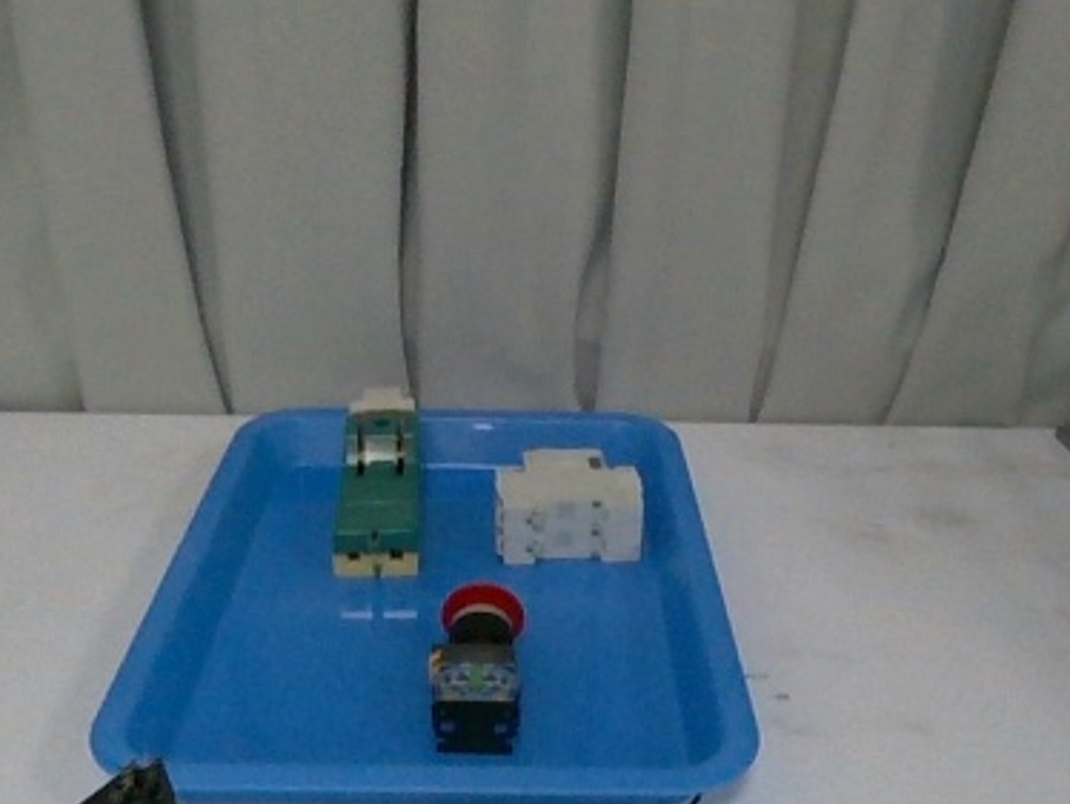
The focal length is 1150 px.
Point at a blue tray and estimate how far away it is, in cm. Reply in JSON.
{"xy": [273, 679], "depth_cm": 53.0}
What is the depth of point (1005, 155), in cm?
65.4
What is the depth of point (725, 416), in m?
0.764
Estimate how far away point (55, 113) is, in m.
0.641
